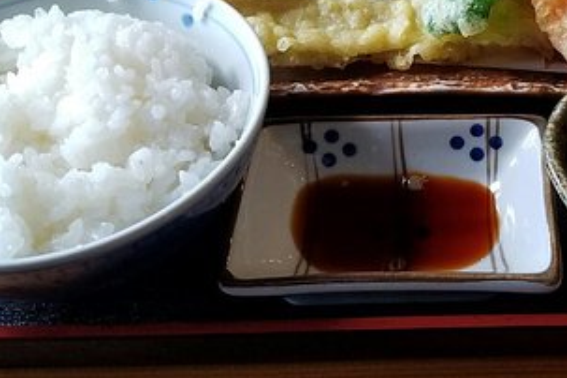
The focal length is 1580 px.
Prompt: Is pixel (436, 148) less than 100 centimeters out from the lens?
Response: Yep.

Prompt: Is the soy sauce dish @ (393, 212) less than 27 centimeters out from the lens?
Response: Nope.

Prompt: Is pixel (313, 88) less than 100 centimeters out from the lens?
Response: Yep.

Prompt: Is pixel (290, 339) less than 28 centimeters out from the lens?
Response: Nope.

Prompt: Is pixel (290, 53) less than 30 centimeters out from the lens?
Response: Nope.

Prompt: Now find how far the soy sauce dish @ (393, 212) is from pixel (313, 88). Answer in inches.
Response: 2.2

